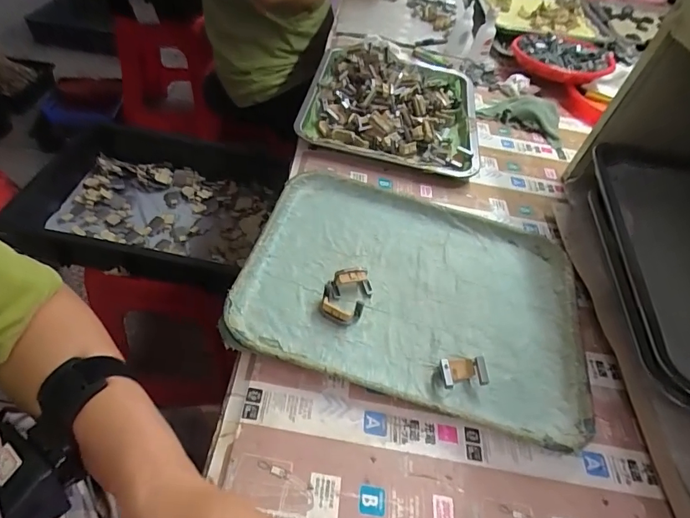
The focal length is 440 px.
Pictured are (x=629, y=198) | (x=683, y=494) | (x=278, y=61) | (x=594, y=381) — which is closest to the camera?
(x=683, y=494)

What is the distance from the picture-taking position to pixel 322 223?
0.527 m

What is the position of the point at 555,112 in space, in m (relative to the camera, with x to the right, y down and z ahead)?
(0.348, -0.244, 0.763)

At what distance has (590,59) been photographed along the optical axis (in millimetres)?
807

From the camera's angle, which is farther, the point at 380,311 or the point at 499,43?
the point at 499,43

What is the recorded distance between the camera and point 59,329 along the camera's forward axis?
296mm

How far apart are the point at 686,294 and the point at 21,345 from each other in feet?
2.109

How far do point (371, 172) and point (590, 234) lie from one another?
28.1cm

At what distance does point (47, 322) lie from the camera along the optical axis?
0.292m

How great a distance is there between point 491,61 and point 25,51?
2.480 metres

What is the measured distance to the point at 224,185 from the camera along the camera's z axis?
0.875 metres

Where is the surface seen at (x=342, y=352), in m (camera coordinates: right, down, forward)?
(-0.004, 0.088, 0.412)

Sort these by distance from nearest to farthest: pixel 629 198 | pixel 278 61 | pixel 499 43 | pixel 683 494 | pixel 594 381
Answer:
pixel 683 494
pixel 594 381
pixel 629 198
pixel 499 43
pixel 278 61

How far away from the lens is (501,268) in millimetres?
516

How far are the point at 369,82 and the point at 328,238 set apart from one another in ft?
0.911

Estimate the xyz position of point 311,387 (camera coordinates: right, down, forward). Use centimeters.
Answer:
(-3.1, 11.4, 38.9)

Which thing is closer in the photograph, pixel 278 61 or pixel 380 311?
pixel 380 311

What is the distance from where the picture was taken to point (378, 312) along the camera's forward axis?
44.7 centimetres

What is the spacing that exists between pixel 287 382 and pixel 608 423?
0.962ft

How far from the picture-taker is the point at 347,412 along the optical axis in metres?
0.379

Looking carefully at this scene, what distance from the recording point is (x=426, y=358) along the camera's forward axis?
0.423m

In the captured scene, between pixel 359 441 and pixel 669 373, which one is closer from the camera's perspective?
pixel 359 441

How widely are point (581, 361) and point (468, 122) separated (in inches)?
15.36
